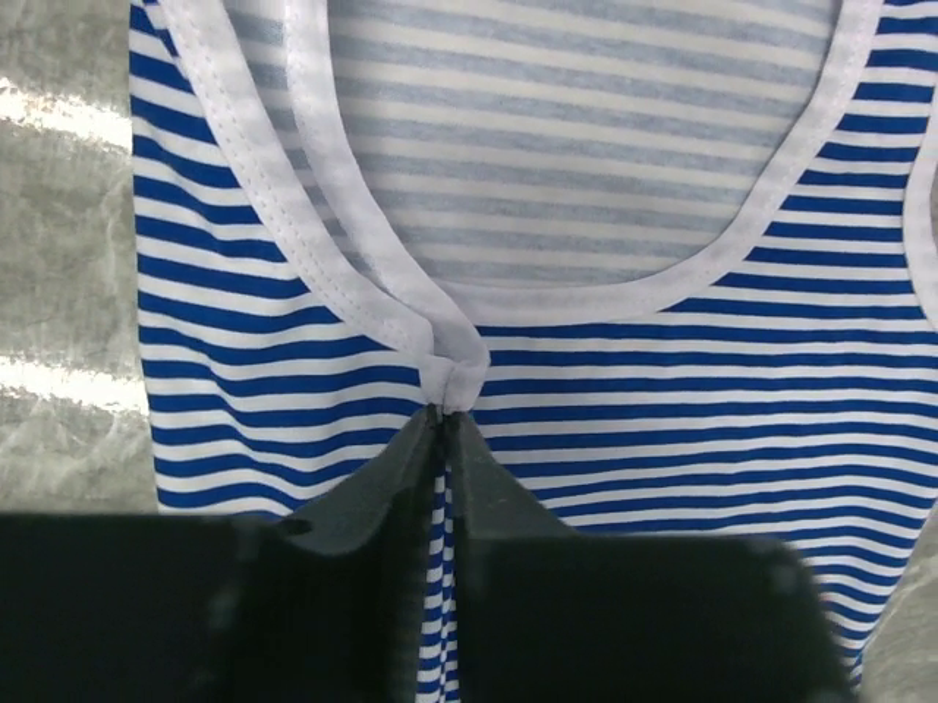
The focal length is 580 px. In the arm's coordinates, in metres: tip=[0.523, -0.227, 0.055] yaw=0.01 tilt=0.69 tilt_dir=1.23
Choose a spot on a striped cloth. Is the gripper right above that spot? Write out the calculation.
Striped cloth: pixel (551, 142)
Spot straight below the gripper: (427, 398)
Gap right in the picture ~ 0.041 m
Gap up in the picture ~ 0.074 m
Picture right, in the arm's axes = (cos(yaw), sin(yaw)) = (cos(0.01), sin(0.01)) = (1.000, 0.010)
Picture up, in the arm's axes = (-sin(yaw), cos(yaw)) = (-0.010, 1.000)
Move = gap right * picture right + gap up * picture up = 0.041 * (1.000, 0.010) + 0.074 * (-0.010, 1.000) = (0.040, 0.074) m
Target = tip + move = (0.523, -0.227) + (0.040, 0.074) = (0.563, -0.153) m
Distance to move = sqrt(0.040**2 + 0.074**2) = 0.084 m
Lined up (within 0.02 m)? 0.084 >= 0.02, so no
